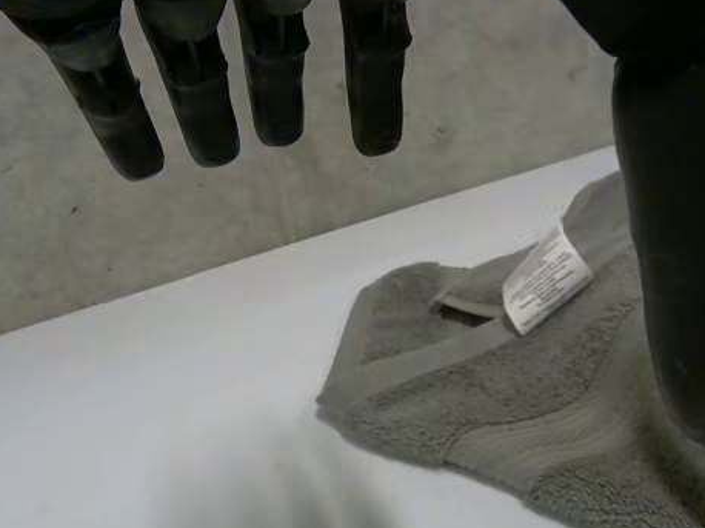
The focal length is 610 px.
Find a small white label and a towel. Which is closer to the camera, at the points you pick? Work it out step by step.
Small white label: at (553, 273), depth: about 30.0 cm
Towel: at (550, 413), depth: about 27.0 cm
Depths: 27.0 < 30.0
Closer: towel
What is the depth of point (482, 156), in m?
0.773
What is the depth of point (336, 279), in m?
0.549
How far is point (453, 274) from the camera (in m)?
0.436
